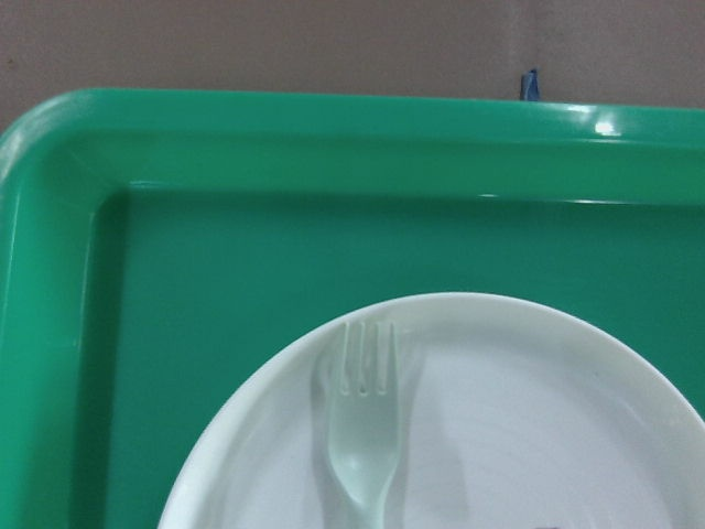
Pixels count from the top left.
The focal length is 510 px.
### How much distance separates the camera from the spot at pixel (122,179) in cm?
Maybe 17.5 cm.

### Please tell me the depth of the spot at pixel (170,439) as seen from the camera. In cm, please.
Roughly 17.1 cm.

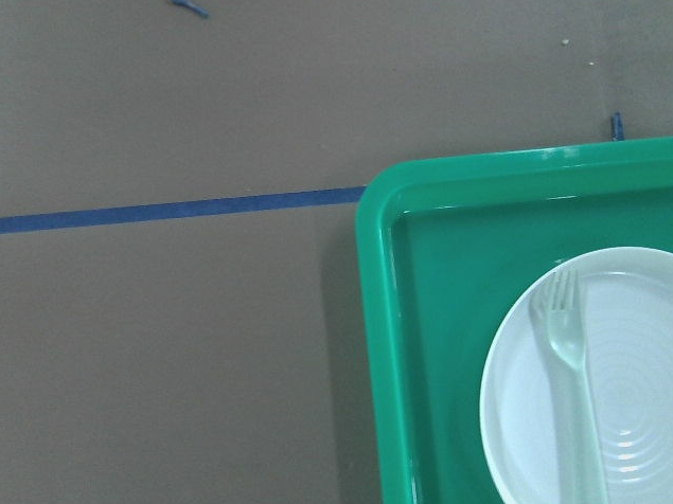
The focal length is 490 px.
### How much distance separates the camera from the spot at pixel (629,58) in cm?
Maybe 32.9 cm.

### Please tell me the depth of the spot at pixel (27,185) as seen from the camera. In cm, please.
Roughly 29.7 cm.

